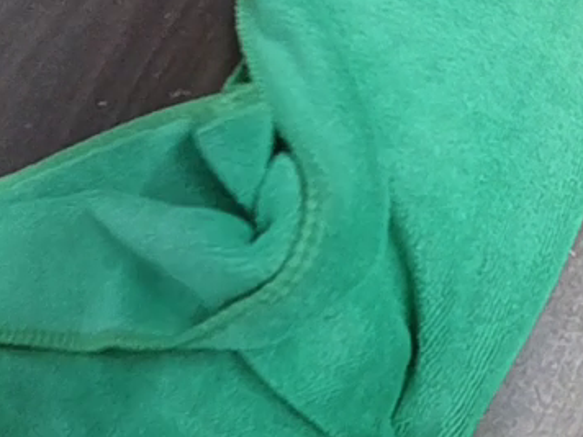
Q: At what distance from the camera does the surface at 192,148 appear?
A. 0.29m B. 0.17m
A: B.
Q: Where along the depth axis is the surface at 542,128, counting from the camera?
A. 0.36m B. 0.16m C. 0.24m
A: B.
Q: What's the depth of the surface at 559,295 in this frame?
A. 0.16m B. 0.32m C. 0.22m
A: A.
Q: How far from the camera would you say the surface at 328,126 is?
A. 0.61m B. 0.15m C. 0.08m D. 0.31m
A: B.
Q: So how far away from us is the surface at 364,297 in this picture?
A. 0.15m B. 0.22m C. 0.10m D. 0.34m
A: A.
